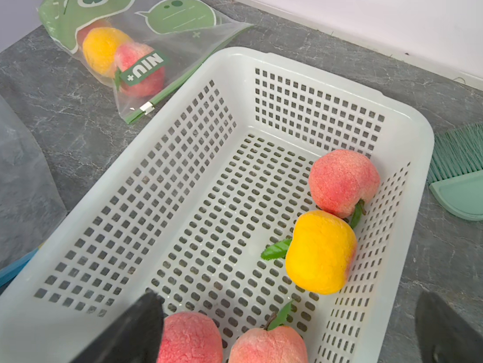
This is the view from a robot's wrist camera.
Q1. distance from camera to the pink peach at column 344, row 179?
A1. 30.4 centimeters

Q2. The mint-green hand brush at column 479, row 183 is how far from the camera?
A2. 36.5 centimeters

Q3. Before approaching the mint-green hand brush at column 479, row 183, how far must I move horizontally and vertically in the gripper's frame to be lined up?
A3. right 23.5 centimeters, then down 11.6 centimeters

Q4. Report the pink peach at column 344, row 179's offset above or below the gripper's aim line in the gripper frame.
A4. down 7.8 centimeters

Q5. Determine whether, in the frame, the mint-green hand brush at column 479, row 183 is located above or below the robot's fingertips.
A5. above

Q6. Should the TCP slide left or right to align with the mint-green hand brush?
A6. right

